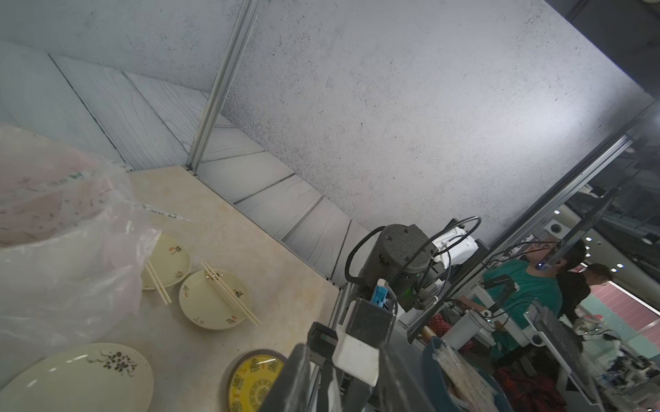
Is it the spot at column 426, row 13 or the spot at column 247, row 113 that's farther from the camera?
spot at column 247, row 113
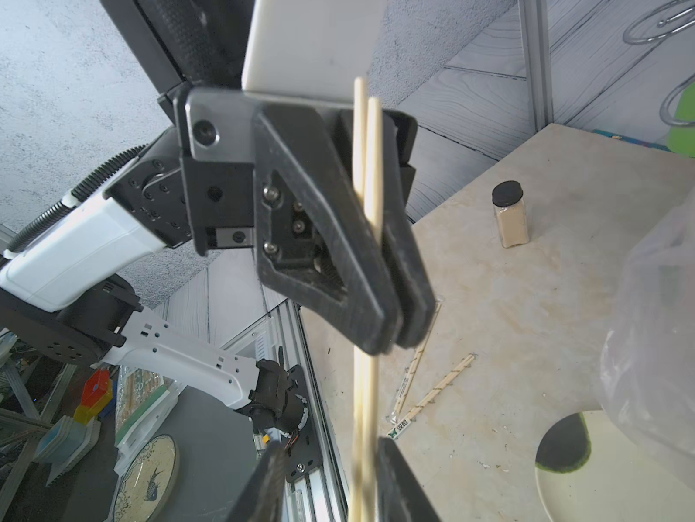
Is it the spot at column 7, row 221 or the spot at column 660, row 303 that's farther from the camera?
spot at column 7, row 221
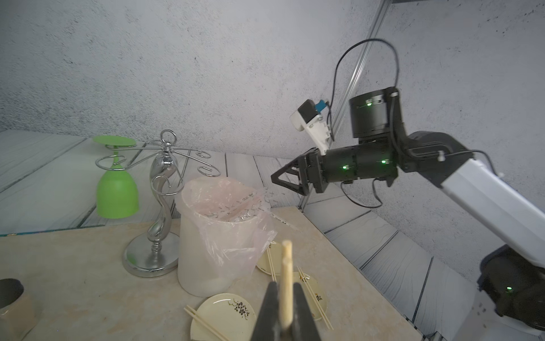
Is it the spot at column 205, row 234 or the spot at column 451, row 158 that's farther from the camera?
spot at column 205, row 234
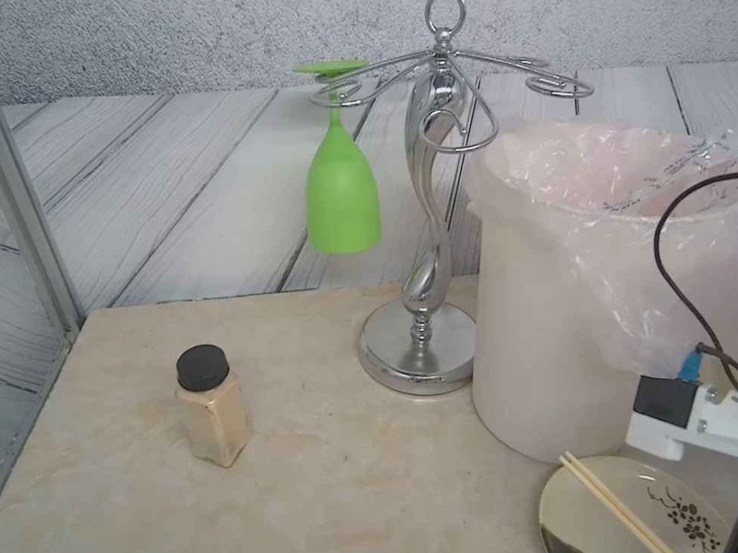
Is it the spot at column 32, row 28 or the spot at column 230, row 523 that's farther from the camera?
spot at column 32, row 28
